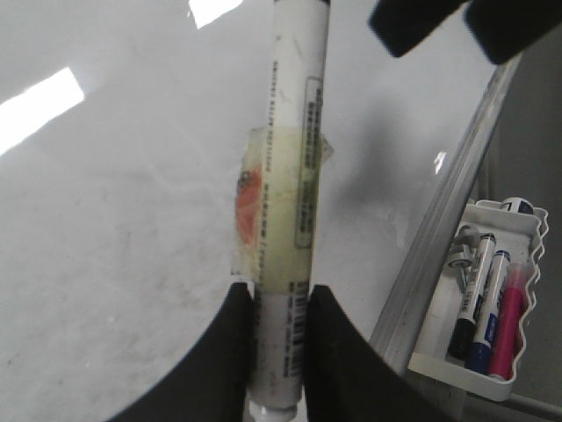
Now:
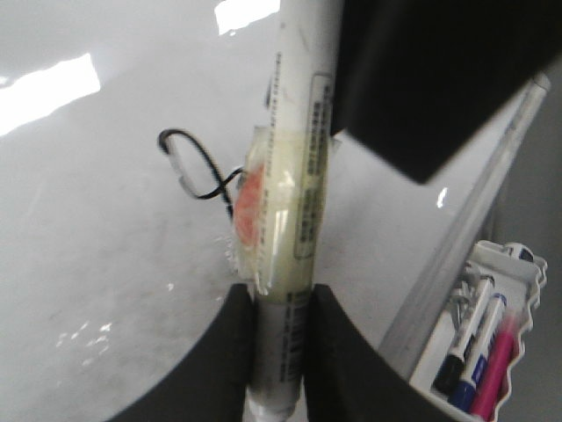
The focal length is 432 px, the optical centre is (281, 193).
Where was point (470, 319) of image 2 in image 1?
[475, 280]
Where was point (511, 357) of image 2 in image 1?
[522, 310]
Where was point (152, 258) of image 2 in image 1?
[119, 272]
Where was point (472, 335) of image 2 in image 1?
[480, 295]
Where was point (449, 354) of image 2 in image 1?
[459, 319]
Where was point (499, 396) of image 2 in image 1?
[515, 352]
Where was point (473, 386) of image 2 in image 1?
[488, 346]
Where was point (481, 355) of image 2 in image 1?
[491, 314]
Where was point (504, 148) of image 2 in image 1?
[489, 102]
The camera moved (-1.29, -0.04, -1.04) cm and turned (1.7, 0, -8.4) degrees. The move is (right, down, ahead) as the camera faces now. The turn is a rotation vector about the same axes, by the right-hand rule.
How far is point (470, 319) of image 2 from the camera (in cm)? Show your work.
Same point in image 1: (475, 280)
Lens distortion: small
Corrected for the turn = (475, 280) rotated by (-1.7, 0, 8.4) degrees = (461, 321)
Parallax in x = 461 - 470 = -9 px, too small to triangulate
Estimated depth ≈ 43.3 cm
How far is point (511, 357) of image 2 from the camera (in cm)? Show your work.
Same point in image 1: (522, 310)
Lens distortion: small
Corrected for the turn = (522, 310) rotated by (-1.7, 0, 8.4) degrees = (504, 358)
Parallax in x = 504 - 511 = -7 px, too small to triangulate
Estimated depth ≈ 40.2 cm
